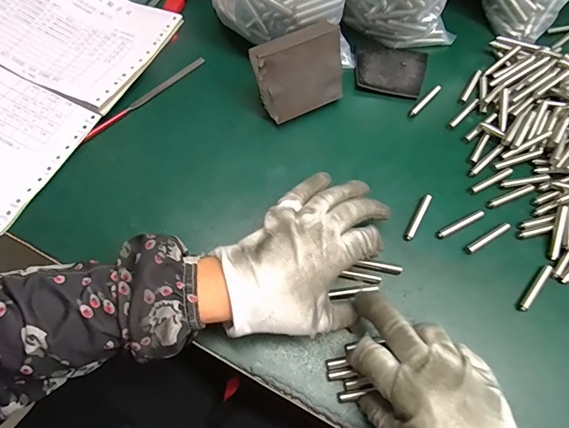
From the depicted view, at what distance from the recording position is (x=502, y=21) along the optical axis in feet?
1.42

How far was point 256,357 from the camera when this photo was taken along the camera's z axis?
29.9 centimetres

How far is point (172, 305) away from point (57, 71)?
0.987 ft

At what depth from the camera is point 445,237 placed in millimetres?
344

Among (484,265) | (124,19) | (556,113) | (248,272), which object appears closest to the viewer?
(248,272)

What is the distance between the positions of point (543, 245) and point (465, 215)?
0.238 feet

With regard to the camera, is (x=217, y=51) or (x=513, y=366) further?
(x=217, y=51)

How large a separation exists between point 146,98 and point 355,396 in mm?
336

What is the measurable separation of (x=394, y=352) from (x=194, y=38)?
37.0cm

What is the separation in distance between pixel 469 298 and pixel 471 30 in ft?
1.05

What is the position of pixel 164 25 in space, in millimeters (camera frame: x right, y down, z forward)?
(-127, -200, 408)

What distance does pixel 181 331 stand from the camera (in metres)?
0.25

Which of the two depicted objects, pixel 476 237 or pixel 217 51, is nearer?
pixel 476 237

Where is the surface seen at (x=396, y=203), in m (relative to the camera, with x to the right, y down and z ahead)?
(0.104, -0.010, 0.357)

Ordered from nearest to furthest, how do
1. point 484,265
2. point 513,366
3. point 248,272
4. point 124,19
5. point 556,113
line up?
point 248,272, point 513,366, point 484,265, point 556,113, point 124,19

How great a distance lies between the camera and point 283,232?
0.29 meters

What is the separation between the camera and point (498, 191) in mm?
364

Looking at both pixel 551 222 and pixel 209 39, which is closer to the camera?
pixel 551 222

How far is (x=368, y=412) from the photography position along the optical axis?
0.888 feet

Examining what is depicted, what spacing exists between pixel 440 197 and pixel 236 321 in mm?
225

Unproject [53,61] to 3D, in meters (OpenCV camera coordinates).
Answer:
(-0.240, -0.159, 0.401)

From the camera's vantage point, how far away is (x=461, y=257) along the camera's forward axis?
1.111 ft

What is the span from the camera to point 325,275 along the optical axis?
27.2 centimetres
